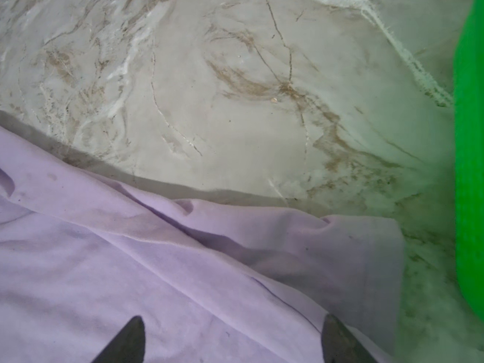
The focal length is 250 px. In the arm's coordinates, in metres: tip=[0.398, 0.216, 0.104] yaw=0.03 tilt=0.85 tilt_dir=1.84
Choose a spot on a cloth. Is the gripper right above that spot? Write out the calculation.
Cloth: at (31, 251)
Where the gripper would land: (260, 309)
Offset right in the image ≈ -0.213 m
Offset up in the image ≈ 0.041 m
Image right, in the arm's axes = (cos(yaw), sin(yaw)) = (cos(0.03), sin(0.03)) = (1.000, 0.030)
Image up, in the arm's axes = (-sin(yaw), cos(yaw)) = (-0.030, 1.000)
Move = offset right × image right + offset up × image up = -0.213 × (1.000, 0.030) + 0.041 × (-0.030, 1.000) = (-0.214, 0.035) m
Target = tip + move = (0.398, 0.216) + (-0.214, 0.035) = (0.184, 0.251) m
Length of the move = √((-0.214)² + 0.035²) = 0.217 m
Lined up (within 0.02 m)? 0.217 ≥ 0.02, so no
